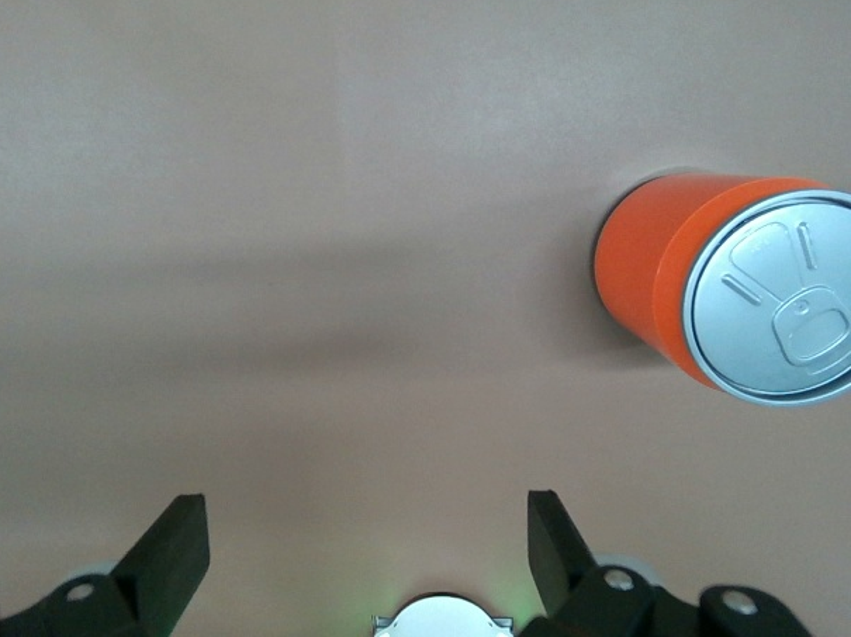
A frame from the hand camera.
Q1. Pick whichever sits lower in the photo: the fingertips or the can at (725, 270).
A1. the fingertips

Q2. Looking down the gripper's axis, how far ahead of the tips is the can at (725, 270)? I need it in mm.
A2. 237

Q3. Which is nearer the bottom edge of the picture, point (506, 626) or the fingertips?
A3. point (506, 626)

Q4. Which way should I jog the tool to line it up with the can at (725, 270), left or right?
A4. right

